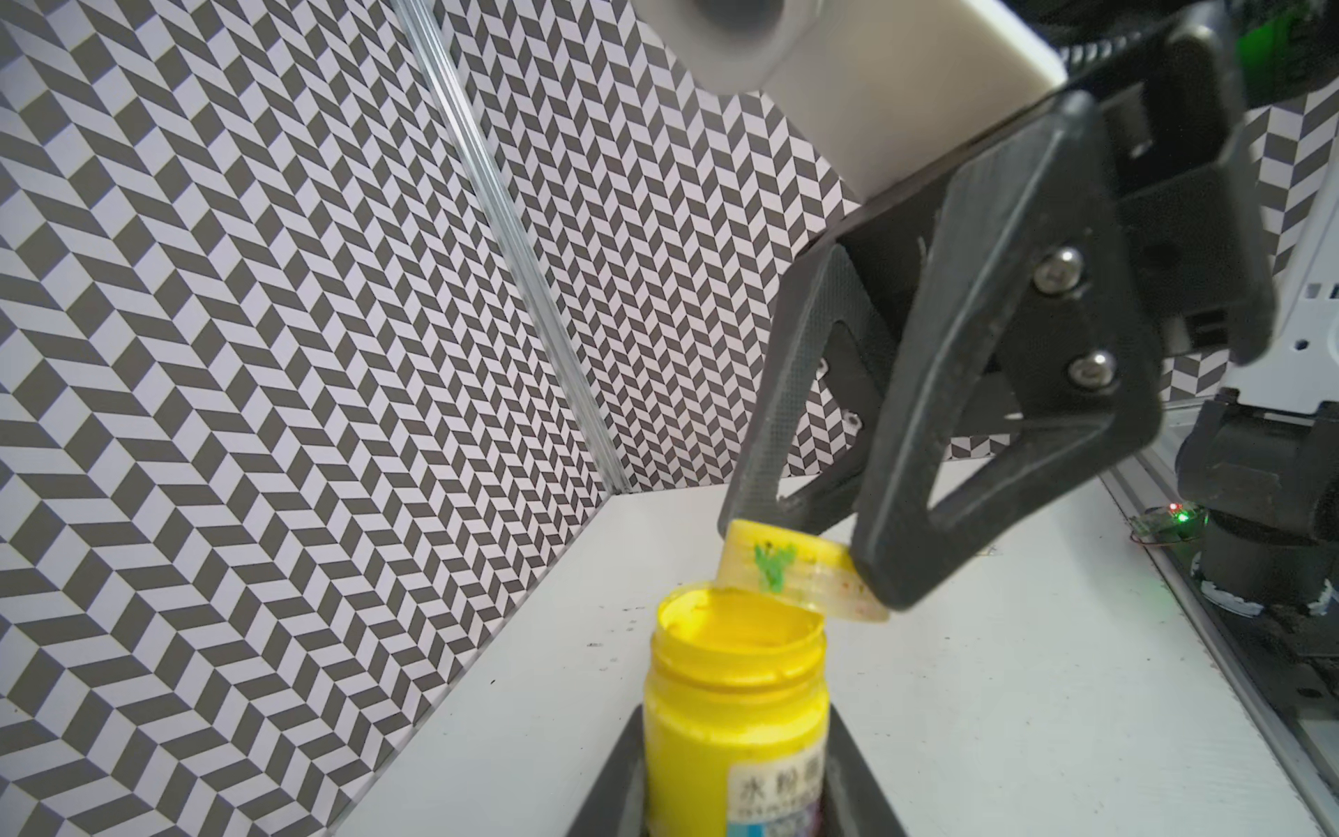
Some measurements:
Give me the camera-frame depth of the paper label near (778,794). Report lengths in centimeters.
6.7 cm
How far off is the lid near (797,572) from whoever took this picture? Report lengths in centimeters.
7.9 cm
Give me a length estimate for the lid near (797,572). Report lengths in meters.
0.026 m
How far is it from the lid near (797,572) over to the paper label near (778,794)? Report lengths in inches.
1.2 in
